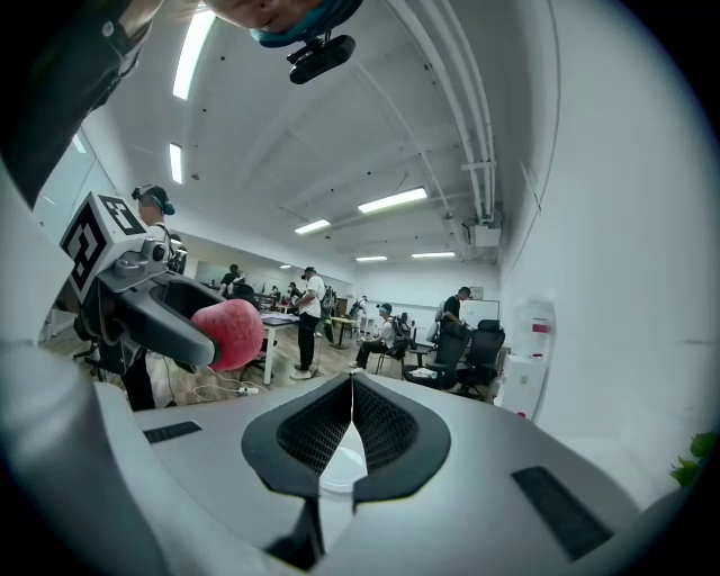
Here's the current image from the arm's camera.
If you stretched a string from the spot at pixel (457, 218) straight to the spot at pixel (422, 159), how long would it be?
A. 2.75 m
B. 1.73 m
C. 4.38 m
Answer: B
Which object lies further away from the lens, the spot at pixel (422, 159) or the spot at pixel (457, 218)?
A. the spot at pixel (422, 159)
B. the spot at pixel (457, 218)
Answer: B
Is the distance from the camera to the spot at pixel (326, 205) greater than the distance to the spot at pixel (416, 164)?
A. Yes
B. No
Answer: A
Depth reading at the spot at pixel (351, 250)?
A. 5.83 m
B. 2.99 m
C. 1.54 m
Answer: A
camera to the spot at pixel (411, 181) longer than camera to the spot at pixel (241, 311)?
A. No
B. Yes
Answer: B
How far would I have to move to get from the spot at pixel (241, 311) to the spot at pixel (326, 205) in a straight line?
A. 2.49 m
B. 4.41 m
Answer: B
